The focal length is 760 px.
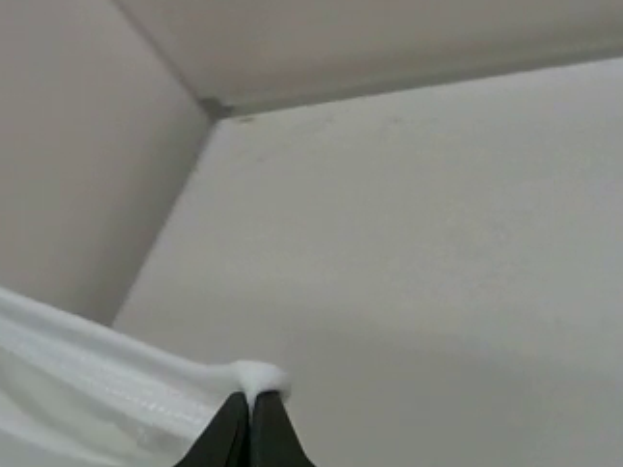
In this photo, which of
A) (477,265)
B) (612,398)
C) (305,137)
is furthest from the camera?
(305,137)

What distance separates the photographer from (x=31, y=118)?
3.042 ft

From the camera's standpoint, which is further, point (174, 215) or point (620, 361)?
point (174, 215)

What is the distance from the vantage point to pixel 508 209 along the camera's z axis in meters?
0.703

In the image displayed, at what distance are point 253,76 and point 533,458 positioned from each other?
0.672 m

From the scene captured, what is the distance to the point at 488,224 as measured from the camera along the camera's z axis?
0.704 m

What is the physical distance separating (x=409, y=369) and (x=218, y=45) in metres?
0.560

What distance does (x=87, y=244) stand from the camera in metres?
0.991

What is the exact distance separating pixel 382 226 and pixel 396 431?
22.9 centimetres

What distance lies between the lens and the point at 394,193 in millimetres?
793

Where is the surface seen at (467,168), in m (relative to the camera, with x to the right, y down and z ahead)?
(0.152, -0.062, 0.760)

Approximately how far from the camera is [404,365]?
65.5 cm

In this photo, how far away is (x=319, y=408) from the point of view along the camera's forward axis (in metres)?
0.673

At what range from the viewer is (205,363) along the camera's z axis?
782mm

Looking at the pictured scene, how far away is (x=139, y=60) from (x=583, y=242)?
67.8cm

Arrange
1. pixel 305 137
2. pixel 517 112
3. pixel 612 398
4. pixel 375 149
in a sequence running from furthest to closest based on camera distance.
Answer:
pixel 305 137 > pixel 375 149 > pixel 517 112 > pixel 612 398

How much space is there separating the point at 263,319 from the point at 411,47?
0.360 meters

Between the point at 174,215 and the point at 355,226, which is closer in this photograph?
the point at 355,226

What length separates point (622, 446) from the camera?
1.710 feet

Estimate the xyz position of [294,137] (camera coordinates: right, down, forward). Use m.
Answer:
(-0.022, -0.115, 0.945)

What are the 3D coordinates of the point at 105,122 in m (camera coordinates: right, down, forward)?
(-0.276, -0.147, 1.020)

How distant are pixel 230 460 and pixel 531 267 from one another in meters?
0.582

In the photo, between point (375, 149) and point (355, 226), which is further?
point (375, 149)
